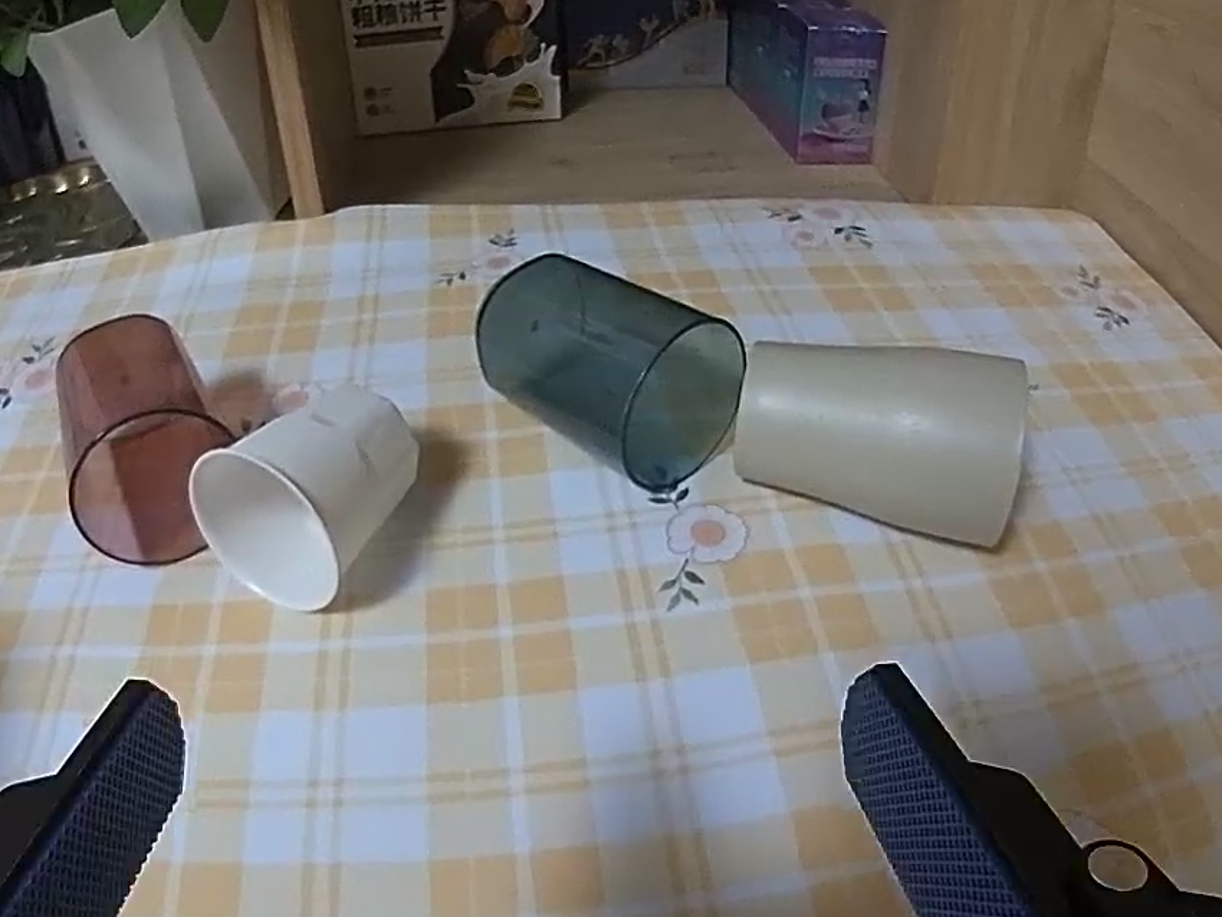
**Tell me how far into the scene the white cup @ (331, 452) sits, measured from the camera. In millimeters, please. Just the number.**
293

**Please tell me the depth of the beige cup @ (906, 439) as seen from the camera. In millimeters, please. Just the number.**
286

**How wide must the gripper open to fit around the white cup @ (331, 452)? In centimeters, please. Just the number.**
5.4

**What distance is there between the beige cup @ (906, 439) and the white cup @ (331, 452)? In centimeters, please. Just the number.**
19.6

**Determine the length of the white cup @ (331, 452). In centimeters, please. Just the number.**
8.4

